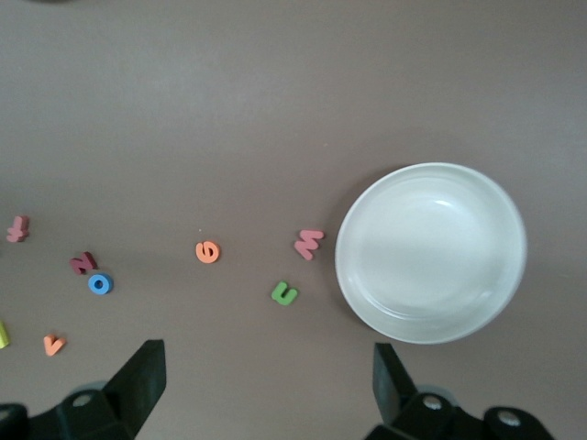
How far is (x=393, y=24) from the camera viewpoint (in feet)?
1.179

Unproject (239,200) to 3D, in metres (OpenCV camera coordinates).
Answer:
(-0.063, -0.024, 0.399)

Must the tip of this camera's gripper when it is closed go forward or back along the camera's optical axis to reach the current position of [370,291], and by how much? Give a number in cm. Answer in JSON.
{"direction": "forward", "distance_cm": 24.0}

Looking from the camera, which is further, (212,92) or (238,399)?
(238,399)

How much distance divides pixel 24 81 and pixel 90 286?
0.789ft

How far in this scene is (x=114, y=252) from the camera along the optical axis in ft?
1.371

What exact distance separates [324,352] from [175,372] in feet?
0.617

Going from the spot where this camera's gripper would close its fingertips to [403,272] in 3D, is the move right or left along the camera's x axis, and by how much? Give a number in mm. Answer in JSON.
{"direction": "right", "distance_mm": 132}

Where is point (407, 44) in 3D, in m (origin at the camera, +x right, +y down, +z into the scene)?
(0.115, -0.182, 0.362)

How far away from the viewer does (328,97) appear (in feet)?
1.230

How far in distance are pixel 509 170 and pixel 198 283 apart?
371 mm

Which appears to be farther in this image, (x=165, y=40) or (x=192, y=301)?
(x=192, y=301)

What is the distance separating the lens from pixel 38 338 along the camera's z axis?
443 mm

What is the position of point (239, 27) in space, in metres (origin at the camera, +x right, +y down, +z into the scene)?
(-0.058, -0.203, 0.367)

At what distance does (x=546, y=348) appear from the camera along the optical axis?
16.22 inches

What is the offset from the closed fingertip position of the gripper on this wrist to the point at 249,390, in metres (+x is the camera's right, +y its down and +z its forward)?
(-0.048, 0.151, 0.278)

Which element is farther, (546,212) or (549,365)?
(549,365)

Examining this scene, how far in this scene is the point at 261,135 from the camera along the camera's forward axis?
15.17 inches

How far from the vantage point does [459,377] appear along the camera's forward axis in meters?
0.424

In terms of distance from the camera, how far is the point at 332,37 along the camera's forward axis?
364 millimetres

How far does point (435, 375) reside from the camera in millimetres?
425

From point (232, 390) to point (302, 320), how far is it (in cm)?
13.1

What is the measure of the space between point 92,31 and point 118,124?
9.9 centimetres

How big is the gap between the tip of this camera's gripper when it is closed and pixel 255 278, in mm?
254

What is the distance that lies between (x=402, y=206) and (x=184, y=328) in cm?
29.4
